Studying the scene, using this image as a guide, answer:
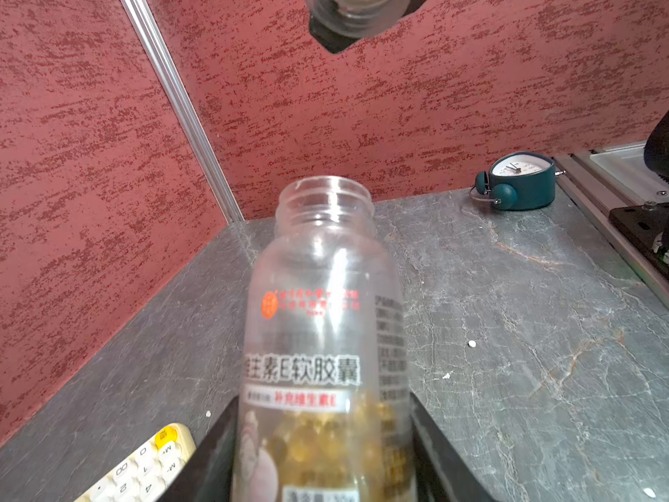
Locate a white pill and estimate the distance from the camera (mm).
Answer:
(471, 343), 288 mm

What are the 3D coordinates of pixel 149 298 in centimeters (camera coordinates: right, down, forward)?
(-37.9, 9.0, 56.0)

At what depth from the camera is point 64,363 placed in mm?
422

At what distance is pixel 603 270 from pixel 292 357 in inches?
15.33

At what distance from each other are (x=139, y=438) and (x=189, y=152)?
58.4 cm

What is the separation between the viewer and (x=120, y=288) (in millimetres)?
505

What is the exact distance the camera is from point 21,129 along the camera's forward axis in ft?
1.278

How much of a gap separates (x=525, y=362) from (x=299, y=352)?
0.271 meters

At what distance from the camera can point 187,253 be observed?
651 millimetres

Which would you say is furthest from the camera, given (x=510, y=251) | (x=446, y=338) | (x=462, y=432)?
(x=510, y=251)

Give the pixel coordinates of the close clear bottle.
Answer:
(321, 348)

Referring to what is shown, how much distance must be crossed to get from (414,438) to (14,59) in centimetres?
65.4

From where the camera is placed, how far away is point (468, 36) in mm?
484

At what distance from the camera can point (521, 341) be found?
0.276m

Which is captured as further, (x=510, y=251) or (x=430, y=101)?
(x=430, y=101)

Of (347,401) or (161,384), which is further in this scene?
(161,384)

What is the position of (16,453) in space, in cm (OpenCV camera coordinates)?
(-37.8, 22.5, 32.0)

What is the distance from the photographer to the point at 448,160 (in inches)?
23.46

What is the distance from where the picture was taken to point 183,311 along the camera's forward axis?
46.8cm
